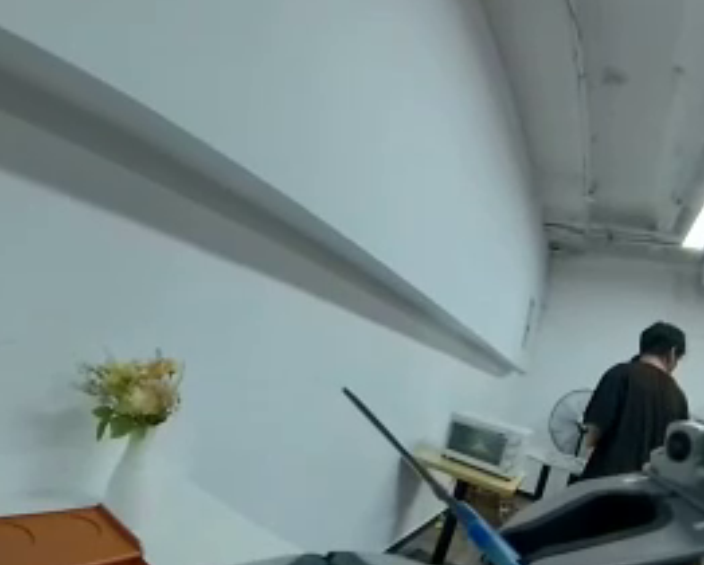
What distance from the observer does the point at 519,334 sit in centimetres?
355.8

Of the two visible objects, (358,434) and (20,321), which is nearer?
(20,321)

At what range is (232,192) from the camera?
0.980m

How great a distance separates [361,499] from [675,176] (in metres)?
3.557

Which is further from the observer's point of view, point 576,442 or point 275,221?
point 576,442

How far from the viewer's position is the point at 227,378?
3.301 ft

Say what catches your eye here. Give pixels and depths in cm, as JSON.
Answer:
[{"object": "box", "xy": [38, 560], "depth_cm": 34.2}]

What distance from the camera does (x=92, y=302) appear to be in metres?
0.702

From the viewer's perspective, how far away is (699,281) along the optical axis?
3720 millimetres

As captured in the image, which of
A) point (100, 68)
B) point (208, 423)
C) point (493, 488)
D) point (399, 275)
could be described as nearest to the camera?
point (100, 68)

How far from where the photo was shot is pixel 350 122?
1.096 metres

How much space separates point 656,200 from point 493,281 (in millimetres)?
2280

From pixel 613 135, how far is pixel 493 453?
8.374 ft

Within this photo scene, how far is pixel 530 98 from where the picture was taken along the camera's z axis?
2.631 m

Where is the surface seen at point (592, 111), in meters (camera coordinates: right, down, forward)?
(1.715, -1.275, 2.696)

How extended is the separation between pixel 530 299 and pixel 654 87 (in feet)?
6.955

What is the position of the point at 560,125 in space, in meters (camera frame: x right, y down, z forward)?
(1.500, -1.178, 2.795)

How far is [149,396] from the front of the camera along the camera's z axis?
2.050 ft
